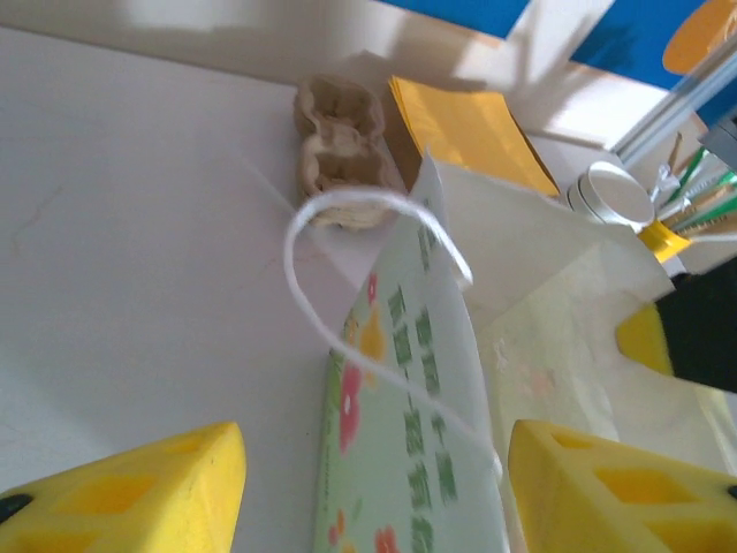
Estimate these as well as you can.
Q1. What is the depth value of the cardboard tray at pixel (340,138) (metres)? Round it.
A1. 0.51 m

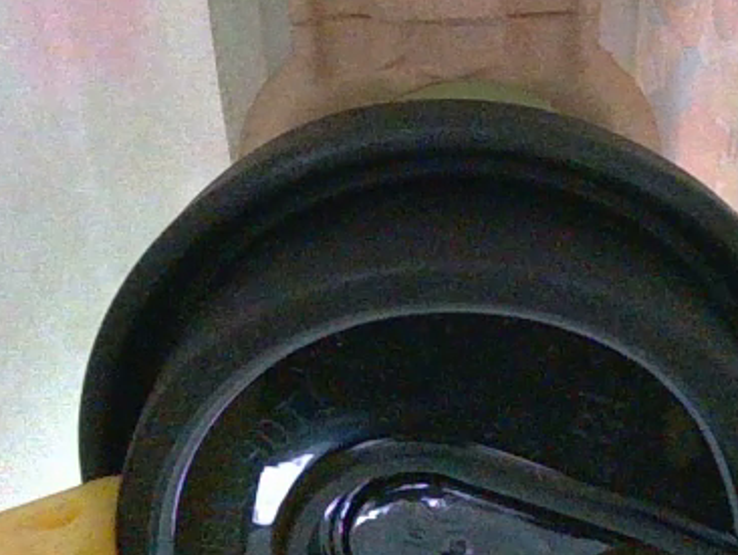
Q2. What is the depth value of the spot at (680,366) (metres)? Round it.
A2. 0.07 m

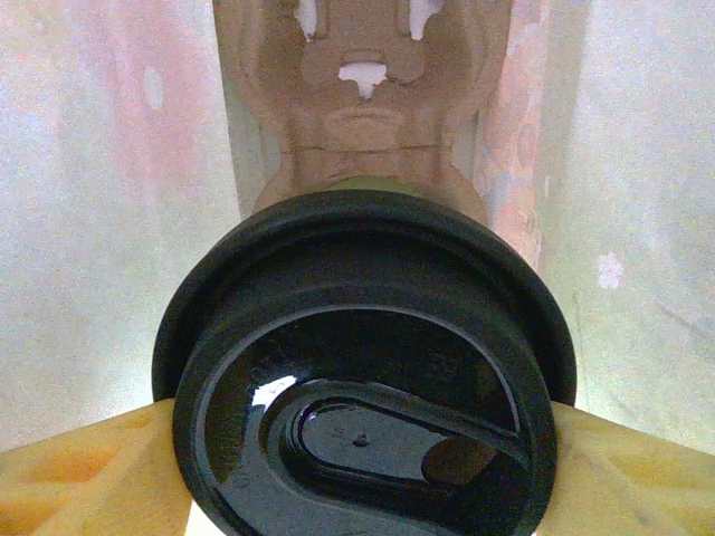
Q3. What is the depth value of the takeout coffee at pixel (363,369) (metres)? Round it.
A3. 0.08 m

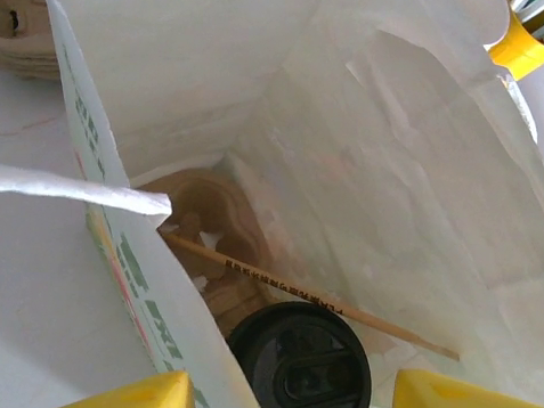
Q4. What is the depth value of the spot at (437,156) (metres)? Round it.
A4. 0.18 m

